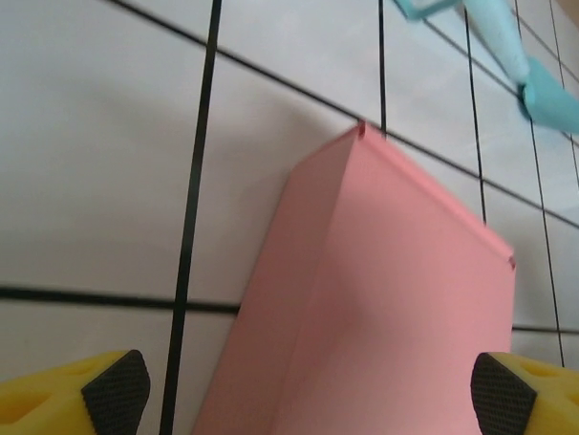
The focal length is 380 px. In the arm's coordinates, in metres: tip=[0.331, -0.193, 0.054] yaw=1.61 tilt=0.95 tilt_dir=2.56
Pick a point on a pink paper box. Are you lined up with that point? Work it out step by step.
Pink paper box: pixel (380, 289)
Going straight down, the gripper lands at: (277, 365)
Offset right in the image ≈ 0.036 m
Offset up in the image ≈ 0.023 m
Image right, in the arm's axes = (cos(yaw), sin(yaw)) = (cos(1.61), sin(1.61)) = (-0.039, 0.999)
Image up, in the arm's axes = (-sin(yaw), cos(yaw)) = (-0.999, -0.039)
Move = offset right × image right + offset up × image up = 0.036 × (-0.039, 0.999) + 0.023 × (-0.999, -0.039) = (-0.024, 0.035) m
Target = tip + move = (0.331, -0.193) + (-0.024, 0.035) = (0.307, -0.158) m
Length of the move = √((-0.024)² + 0.035²) = 0.042 m
Lined up (within 0.02 m)? 0.042 ≥ 0.02, so no
